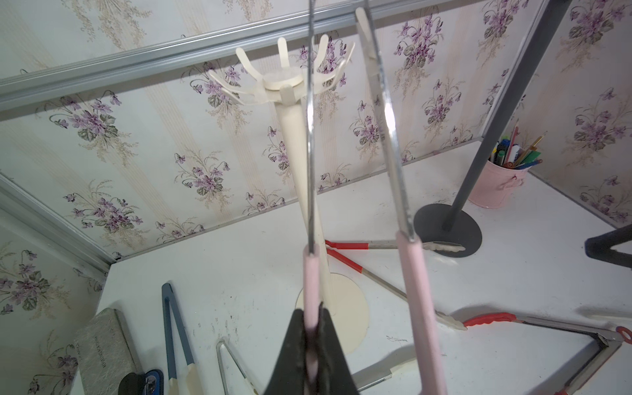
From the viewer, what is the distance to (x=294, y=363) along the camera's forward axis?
6.5 cm

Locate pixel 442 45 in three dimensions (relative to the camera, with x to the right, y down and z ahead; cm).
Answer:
(30.7, -32.9, 52.2)

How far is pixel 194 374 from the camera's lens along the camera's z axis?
1.233 ft

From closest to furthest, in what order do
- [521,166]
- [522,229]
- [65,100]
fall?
1. [65,100]
2. [521,166]
3. [522,229]

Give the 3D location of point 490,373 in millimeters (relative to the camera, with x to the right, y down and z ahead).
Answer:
(275, 258, 340)

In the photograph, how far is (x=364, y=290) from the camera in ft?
1.455

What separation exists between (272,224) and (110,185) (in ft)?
1.138

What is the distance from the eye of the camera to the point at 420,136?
676 millimetres

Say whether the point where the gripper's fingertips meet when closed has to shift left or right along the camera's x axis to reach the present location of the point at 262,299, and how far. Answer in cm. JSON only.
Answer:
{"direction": "left", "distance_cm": 10.2}

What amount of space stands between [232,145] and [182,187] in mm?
149

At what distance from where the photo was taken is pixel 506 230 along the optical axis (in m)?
0.493

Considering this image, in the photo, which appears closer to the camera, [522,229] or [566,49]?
[522,229]

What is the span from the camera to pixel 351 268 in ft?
1.565

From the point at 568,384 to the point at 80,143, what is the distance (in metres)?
0.854

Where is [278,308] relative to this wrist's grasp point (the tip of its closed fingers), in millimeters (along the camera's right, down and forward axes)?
(-66, 161, 344)

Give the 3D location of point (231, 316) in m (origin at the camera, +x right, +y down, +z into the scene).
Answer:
(-0.160, 0.227, 0.441)

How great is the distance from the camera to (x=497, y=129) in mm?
334

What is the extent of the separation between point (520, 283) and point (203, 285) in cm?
63.8

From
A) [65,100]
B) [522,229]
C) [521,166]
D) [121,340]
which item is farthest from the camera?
[522,229]

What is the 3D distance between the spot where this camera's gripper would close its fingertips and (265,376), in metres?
0.372

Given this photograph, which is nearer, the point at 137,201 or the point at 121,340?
the point at 121,340

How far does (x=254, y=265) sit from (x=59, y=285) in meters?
0.401

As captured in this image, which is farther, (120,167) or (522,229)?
(522,229)

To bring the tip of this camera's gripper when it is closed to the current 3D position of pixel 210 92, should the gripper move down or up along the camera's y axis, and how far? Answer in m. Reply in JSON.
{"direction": "up", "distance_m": 0.232}

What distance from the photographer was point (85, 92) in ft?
1.167

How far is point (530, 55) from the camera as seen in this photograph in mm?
273

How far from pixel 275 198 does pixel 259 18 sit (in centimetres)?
38.3
